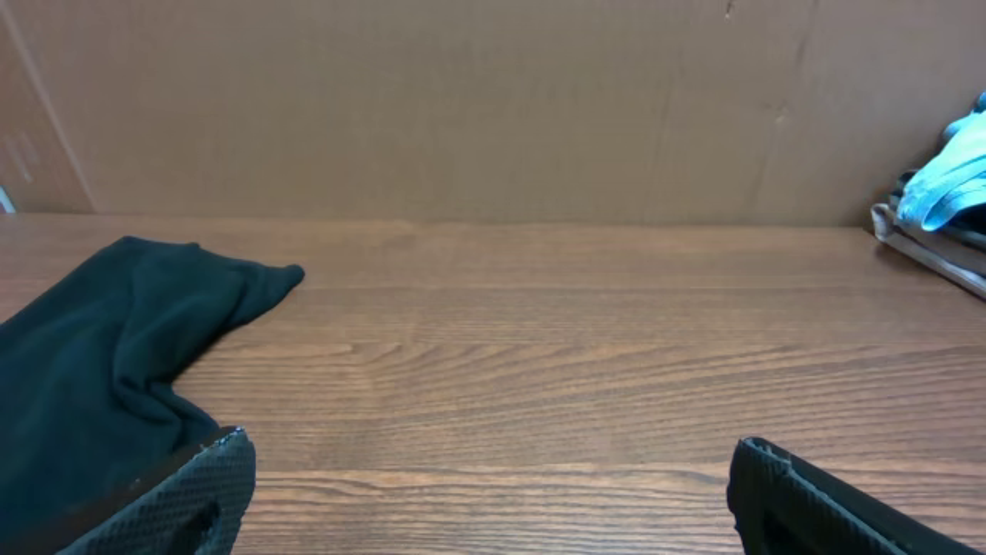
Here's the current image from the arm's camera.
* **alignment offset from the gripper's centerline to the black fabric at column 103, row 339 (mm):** left by 284, then down by 126
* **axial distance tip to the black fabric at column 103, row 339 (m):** 0.232
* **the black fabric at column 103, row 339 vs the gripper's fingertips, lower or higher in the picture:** higher
